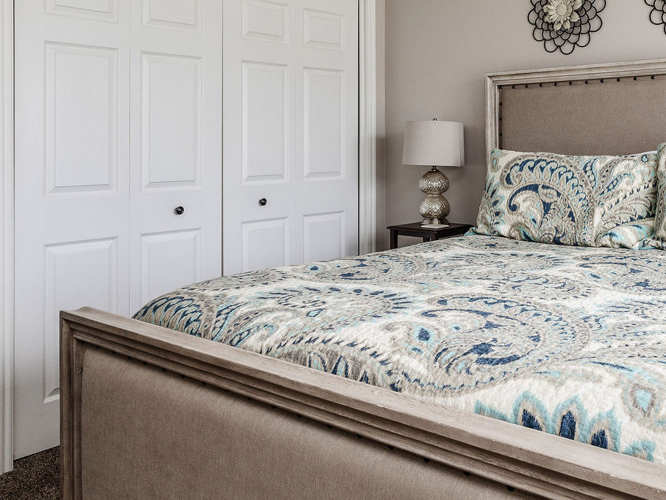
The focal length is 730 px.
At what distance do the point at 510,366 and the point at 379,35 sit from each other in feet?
10.6

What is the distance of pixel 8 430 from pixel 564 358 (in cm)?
235

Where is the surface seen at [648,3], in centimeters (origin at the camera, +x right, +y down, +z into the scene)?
(141, -110, 297)

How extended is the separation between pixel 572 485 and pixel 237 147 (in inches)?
112

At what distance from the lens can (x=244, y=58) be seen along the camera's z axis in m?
3.54

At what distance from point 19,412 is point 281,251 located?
133 cm

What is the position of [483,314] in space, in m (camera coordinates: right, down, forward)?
(0.32, 0.14, 1.53)

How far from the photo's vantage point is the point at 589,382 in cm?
110

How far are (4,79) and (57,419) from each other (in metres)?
1.35

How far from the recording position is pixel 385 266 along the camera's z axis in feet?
7.30

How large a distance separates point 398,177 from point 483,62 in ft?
2.84

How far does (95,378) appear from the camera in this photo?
1.94 metres

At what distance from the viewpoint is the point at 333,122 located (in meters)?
3.97

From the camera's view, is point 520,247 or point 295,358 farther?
point 520,247

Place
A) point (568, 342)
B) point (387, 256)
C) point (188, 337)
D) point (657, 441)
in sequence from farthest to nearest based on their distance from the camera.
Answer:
point (387, 256)
point (188, 337)
point (568, 342)
point (657, 441)

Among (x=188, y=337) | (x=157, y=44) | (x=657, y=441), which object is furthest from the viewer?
(x=157, y=44)

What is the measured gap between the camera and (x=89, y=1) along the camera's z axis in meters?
3.03

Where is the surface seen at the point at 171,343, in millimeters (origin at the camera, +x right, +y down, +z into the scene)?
(-331, 190, 1674)

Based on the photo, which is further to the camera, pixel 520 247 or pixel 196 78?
pixel 196 78

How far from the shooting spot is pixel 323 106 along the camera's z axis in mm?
3911

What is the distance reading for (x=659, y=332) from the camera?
4.42ft

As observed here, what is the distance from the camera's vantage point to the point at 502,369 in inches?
47.8
